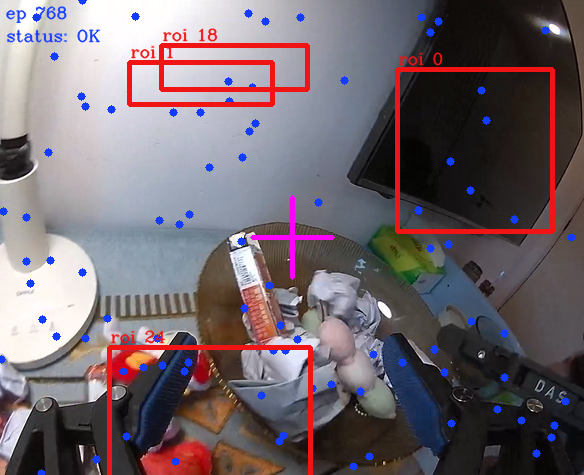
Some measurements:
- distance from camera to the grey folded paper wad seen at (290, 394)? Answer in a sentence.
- The range from the camera to the grey folded paper wad seen at (290, 394) is 0.156 metres.
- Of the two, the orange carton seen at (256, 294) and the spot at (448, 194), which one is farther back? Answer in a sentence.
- Depth comparison of the orange carton seen at (256, 294) and the spot at (448, 194): the farther is the spot at (448, 194).
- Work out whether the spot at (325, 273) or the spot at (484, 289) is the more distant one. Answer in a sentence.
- Between the spot at (325, 273) and the spot at (484, 289), the greater distance from the camera belongs to the spot at (484, 289).
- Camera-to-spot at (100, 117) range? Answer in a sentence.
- The camera's distance to the spot at (100, 117) comes out to 0.214 metres.
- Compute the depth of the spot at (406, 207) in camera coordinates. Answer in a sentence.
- The distance from the camera to the spot at (406, 207) is 0.518 metres.
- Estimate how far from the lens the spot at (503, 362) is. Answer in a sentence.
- The spot at (503, 362) appears at a camera distance of 0.113 metres.
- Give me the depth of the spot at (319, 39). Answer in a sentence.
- The depth of the spot at (319, 39) is 0.254 metres.
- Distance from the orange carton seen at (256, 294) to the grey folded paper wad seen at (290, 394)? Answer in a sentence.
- From the grey folded paper wad seen at (290, 394) to the orange carton seen at (256, 294) it is 0.083 metres.
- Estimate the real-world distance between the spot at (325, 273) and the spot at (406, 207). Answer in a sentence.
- In the real scene, the spot at (325, 273) and the spot at (406, 207) are separated by 0.323 metres, point to point.
